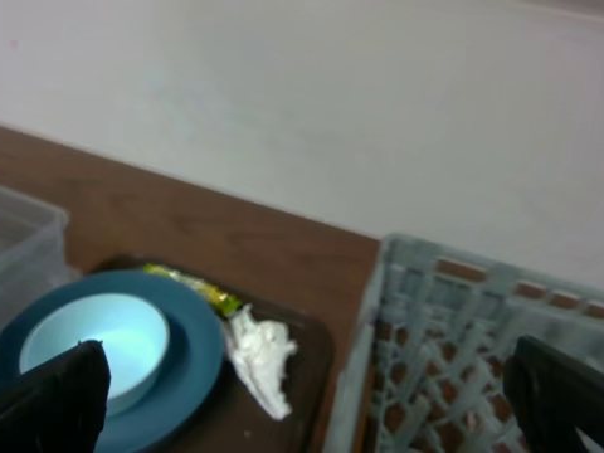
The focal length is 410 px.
Needed: the hand-frame displacement taking the fingertips to the plate at pixel (135, 428). Use inches. Roughly is fine. Just the number. Positive means right and up and forward.
-6, -9, 7
How far is it, along the gripper's heading, from the fingertips to the pale mint bowl at pixel (116, 320) (inches)? Roughly is fine. Just the number.
10
side-to-side offset of the pale mint bowl at pixel (116, 320) from fingertips
Use inches. Roughly is fine. Just the number. Count right as positive.
-8
